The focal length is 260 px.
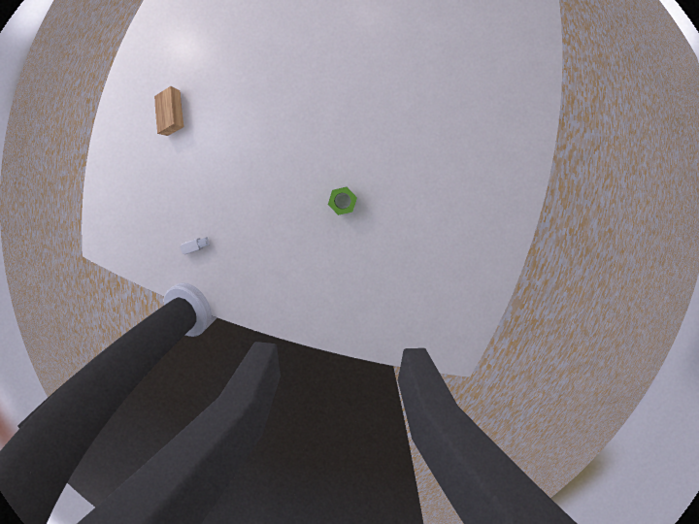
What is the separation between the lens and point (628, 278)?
3.576 ft

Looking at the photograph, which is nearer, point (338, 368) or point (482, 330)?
point (482, 330)

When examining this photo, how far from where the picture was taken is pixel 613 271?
108.0cm

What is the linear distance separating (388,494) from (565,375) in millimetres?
1753

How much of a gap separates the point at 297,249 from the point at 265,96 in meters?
0.22

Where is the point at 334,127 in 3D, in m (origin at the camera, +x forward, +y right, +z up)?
(0.302, -0.019, 0.172)

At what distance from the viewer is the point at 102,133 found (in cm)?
29.0

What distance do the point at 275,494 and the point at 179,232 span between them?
0.49m

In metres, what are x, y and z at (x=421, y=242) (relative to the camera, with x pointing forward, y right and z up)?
(0.339, 0.097, 0.027)

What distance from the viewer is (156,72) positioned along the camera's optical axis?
268mm

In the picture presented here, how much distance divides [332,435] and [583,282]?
5.177 ft

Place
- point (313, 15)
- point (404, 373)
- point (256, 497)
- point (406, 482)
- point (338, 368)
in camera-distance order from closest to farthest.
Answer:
point (404, 373)
point (313, 15)
point (256, 497)
point (406, 482)
point (338, 368)

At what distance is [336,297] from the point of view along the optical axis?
361 millimetres

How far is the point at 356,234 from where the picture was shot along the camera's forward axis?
338 millimetres

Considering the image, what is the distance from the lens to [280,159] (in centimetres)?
31.4

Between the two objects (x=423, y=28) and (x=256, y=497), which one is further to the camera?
(x=256, y=497)

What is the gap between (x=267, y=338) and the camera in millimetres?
824
